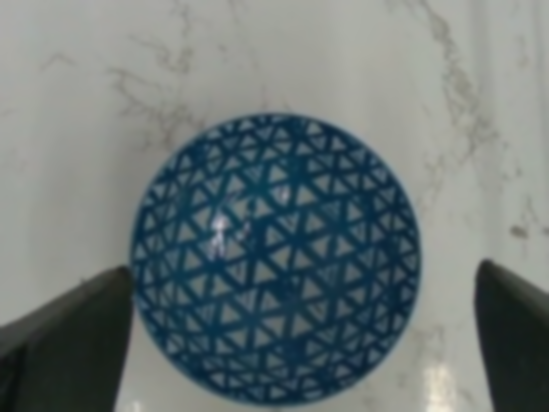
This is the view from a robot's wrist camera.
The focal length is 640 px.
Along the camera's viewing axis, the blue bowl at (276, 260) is 11.9 inches out.
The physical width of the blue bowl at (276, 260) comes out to 4.6 inches.
